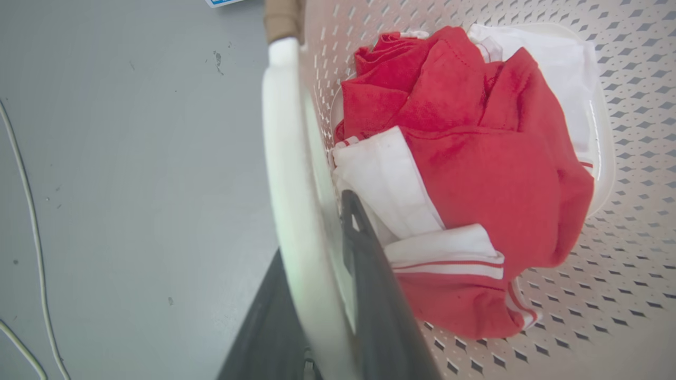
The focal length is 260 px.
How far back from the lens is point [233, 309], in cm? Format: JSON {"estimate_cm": 41.8}
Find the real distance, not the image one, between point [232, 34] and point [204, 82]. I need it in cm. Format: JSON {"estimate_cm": 9.4}
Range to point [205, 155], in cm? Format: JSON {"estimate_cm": 44.0}
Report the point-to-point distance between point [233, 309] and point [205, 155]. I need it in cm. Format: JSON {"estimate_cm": 26.0}
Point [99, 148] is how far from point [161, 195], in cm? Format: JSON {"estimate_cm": 14.2}
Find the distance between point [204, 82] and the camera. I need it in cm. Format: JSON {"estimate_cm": 44.1}
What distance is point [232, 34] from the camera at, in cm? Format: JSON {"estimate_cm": 43.8}
